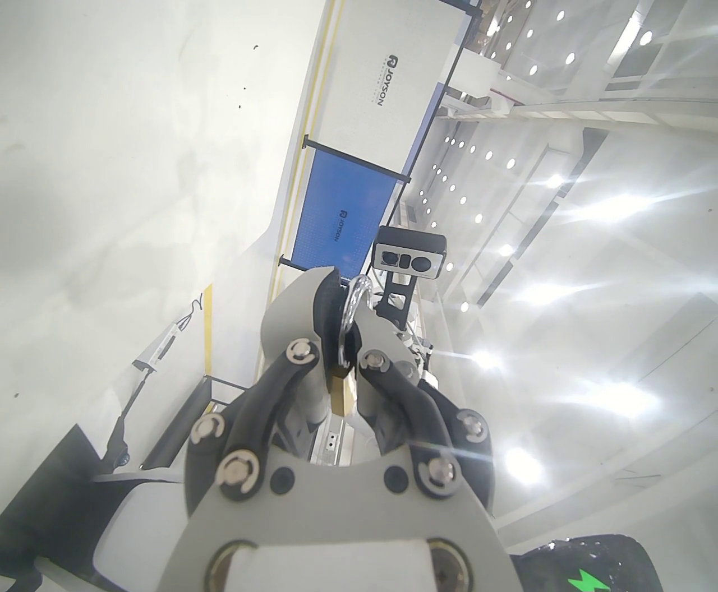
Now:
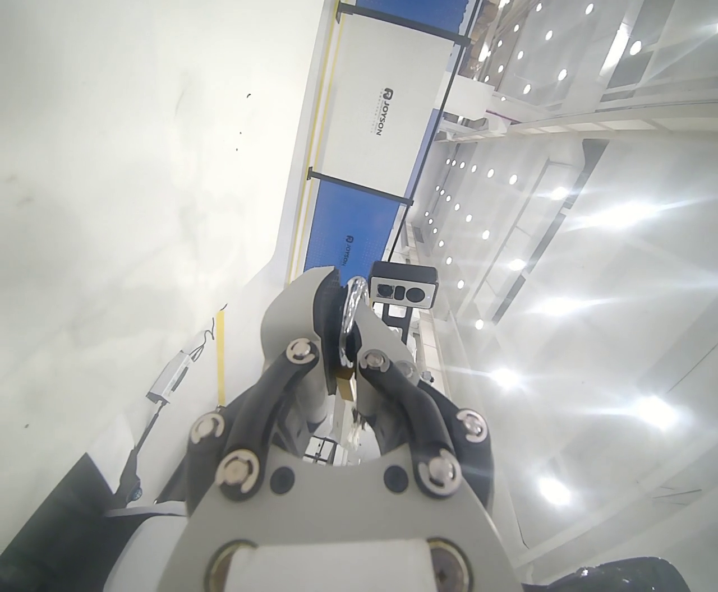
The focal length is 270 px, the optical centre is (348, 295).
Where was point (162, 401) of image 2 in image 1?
[149, 369]
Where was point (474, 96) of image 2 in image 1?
[480, 72]
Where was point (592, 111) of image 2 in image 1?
[596, 99]
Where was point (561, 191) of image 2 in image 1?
[557, 179]
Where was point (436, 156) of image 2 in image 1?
[436, 133]
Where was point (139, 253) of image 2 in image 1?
[137, 211]
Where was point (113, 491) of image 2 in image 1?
[101, 457]
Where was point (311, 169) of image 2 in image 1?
[306, 137]
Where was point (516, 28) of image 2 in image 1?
[527, 4]
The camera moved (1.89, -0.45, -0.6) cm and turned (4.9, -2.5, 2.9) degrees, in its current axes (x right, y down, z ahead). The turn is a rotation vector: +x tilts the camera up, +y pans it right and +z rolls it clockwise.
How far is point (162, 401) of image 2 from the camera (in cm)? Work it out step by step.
Same point in image 1: (149, 369)
Lens distortion: too large to triangulate
Depth ≈ 136.0 cm
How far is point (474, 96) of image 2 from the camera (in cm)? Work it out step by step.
Same point in image 1: (480, 72)
Lens distortion: too large to triangulate
Depth ≈ 458.1 cm
